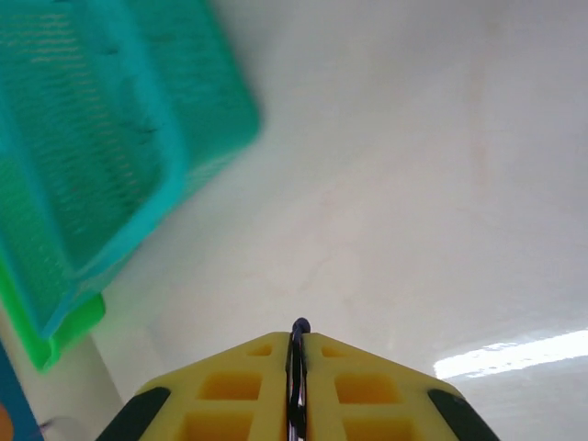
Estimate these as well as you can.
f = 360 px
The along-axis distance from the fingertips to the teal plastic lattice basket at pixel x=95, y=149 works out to 307 mm.
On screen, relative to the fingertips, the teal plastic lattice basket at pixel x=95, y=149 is higher.
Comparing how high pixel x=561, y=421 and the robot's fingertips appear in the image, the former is lower.
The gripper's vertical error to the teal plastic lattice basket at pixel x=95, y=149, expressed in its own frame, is 32 mm down.
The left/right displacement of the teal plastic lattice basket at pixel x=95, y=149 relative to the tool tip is 216 mm left.
